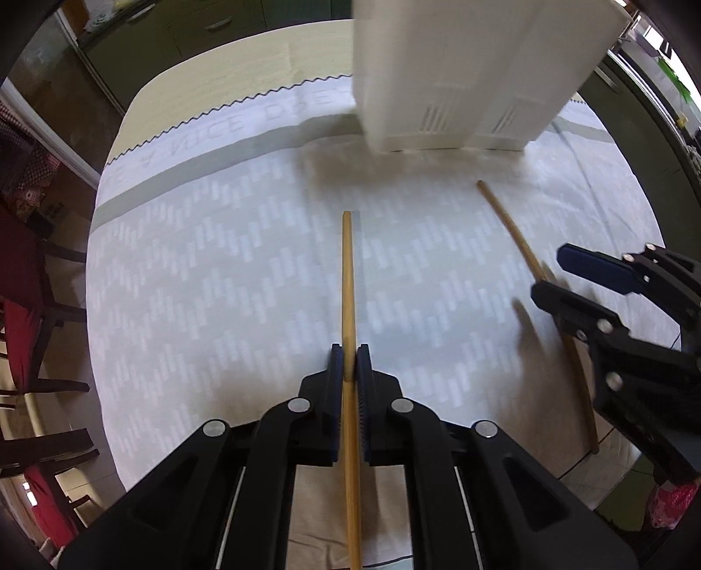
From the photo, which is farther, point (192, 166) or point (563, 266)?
point (192, 166)

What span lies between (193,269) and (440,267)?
13.9cm

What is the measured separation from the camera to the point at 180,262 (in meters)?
0.14

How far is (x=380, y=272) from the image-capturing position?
5.44 inches

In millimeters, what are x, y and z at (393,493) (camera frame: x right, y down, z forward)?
(24, 111, 113)

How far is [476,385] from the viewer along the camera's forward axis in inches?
4.97

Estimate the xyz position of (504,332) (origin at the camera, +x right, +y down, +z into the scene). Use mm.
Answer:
(88, 25, 132)

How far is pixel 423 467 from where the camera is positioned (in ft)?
0.18

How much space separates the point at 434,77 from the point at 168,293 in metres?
0.18

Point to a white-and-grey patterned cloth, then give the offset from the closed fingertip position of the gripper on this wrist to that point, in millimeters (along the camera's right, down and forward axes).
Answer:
[219, 263], offset (-72, -48, 8)

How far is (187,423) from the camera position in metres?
0.12

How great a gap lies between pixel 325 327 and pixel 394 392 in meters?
0.05

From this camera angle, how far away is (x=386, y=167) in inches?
5.99

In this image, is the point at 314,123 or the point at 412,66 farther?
the point at 314,123

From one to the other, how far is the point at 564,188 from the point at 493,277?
12.2 centimetres

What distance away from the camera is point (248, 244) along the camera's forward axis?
0.14 meters

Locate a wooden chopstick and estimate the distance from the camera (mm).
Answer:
(347, 272), 135 mm

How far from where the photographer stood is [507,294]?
13.7 centimetres

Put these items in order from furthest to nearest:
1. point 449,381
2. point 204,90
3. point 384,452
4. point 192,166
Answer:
point 204,90 → point 192,166 → point 449,381 → point 384,452
